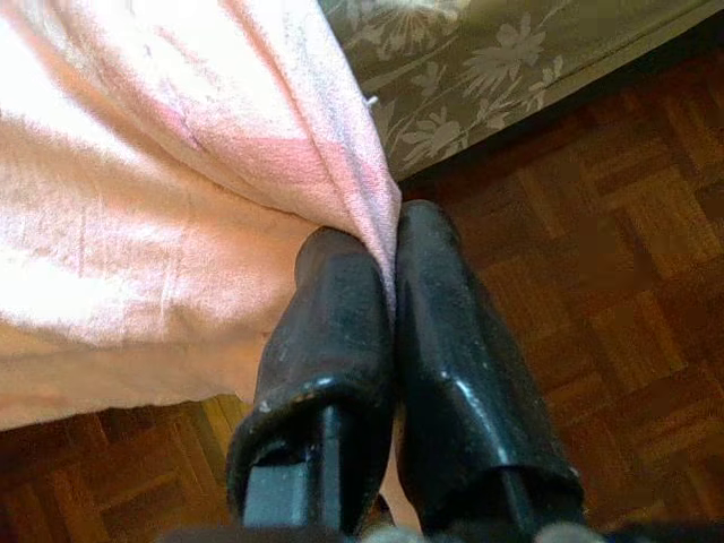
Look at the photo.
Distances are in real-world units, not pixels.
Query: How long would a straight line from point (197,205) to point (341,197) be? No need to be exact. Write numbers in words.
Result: Five centimetres
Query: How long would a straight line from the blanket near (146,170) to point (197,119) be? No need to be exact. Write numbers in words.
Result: Three centimetres
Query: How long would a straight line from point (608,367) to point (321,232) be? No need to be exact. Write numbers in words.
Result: Seventy-seven centimetres
